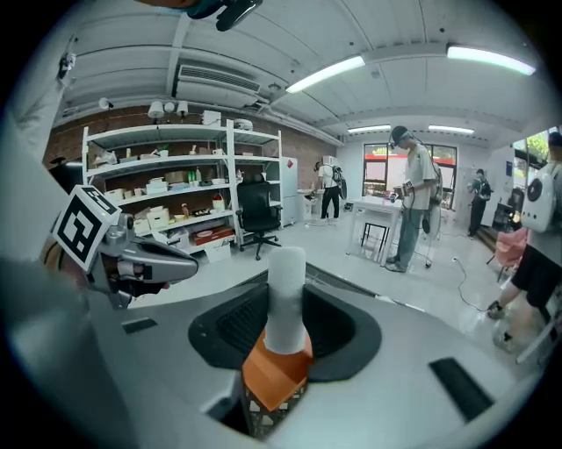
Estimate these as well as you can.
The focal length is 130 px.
[INFO] the surface at (252, 197) distance from viewpoint (metres): 2.10
[INFO] distant one of the surface at (178, 208), the surface at (326, 124): surface at (326, 124)
[INFO] the surface at (181, 286) depth (from camera) (metres): 1.26
[INFO] depth to the surface at (372, 178) (metres): 4.78
